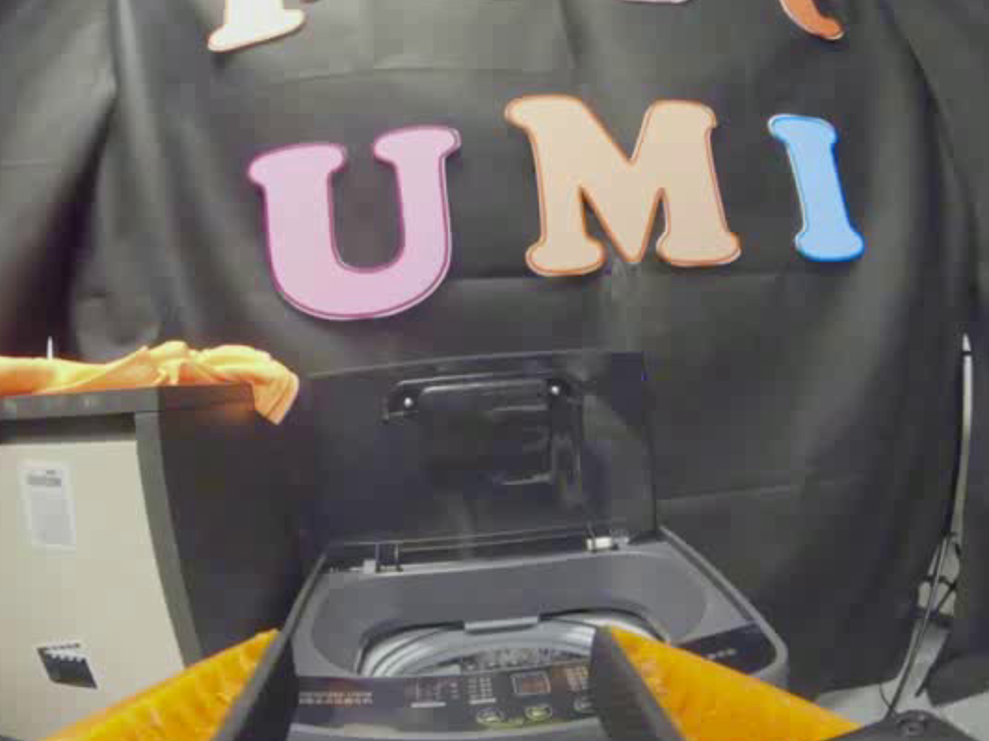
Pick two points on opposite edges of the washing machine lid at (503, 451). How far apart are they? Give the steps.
Real size ≈ 34.4 cm
Endpoints: (314, 466), (648, 441)
Size in the image = √((648 − 314)² + (466 − 441)²) = 335 px
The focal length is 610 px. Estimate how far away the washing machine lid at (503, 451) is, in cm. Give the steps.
Depth = focal length × real size / size in the image = 610 × 34.4 / 335 = 62.6 cm
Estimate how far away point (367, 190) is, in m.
0.80
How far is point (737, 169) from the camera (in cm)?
78.9
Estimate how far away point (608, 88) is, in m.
0.78
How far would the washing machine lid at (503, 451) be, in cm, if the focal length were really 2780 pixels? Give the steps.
Depth = focal length × real size / size in the image = 2780 × 34.4 / 335 = 285.5 cm
